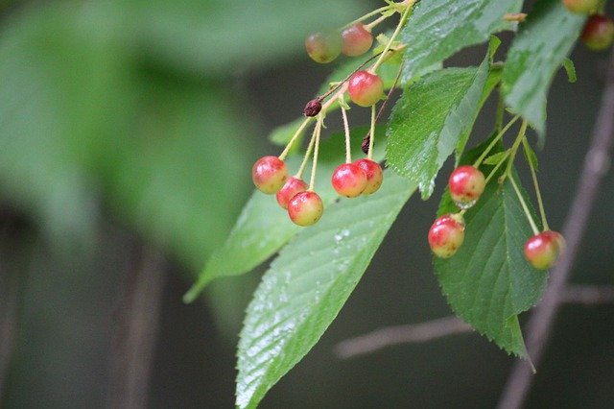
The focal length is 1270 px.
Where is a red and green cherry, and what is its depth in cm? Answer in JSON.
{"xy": [544, 249], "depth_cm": 31.7}
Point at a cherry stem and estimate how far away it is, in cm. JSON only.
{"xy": [536, 186], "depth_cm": 33.0}
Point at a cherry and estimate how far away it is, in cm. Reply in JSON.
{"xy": [446, 235], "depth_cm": 32.2}
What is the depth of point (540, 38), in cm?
27.2
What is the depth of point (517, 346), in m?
0.345
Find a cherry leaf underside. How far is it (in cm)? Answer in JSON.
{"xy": [491, 266], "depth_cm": 35.1}
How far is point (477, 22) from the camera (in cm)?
28.6
